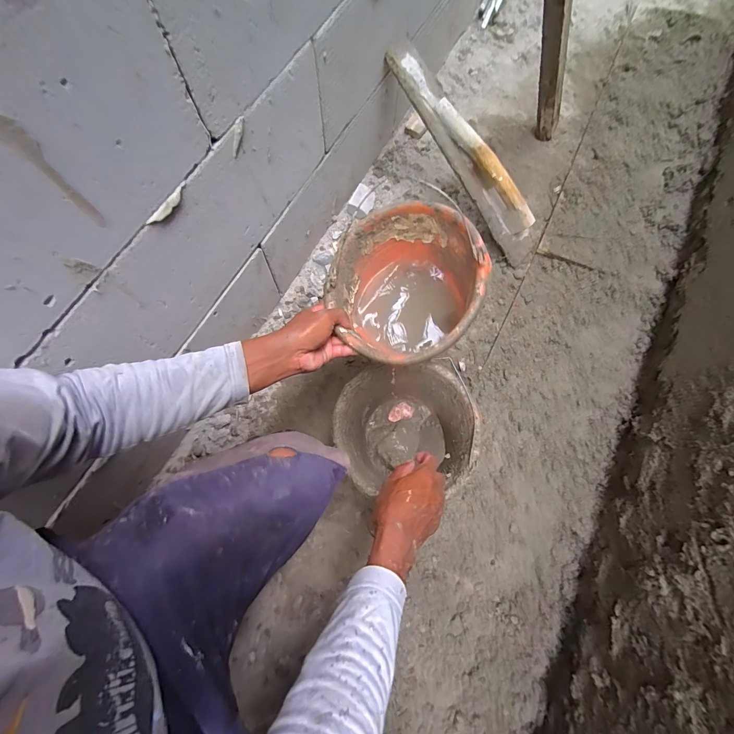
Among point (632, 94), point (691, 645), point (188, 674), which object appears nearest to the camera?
point (188, 674)

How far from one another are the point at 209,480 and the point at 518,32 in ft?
5.486

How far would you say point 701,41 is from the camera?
1133mm

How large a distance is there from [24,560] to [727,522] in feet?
2.363

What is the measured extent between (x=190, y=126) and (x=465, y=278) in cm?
42.5

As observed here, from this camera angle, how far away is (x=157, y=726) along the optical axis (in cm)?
28.7

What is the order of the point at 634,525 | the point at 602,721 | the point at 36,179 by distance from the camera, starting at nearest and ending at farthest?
1. the point at 36,179
2. the point at 602,721
3. the point at 634,525

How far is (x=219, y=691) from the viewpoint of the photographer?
14.70 inches

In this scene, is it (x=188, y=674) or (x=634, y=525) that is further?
(x=634, y=525)

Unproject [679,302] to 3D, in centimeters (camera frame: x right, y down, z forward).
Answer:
(66.4, -13.8, 73.0)

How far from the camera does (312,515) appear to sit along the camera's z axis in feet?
1.299

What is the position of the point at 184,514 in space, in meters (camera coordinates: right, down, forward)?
(-0.194, 0.157, 0.366)

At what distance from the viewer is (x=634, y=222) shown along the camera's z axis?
0.888 m

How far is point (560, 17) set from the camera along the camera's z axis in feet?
2.508

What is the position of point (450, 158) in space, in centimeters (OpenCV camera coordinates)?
(19.8, -49.7, 81.7)

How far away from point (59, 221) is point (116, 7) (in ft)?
0.607

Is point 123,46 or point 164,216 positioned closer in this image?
point 123,46

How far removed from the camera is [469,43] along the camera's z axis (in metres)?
1.142

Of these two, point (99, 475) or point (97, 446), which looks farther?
point (99, 475)

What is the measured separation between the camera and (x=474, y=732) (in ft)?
1.893

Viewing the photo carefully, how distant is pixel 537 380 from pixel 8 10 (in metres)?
0.877

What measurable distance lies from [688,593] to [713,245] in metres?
0.695

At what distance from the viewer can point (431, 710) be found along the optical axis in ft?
1.969
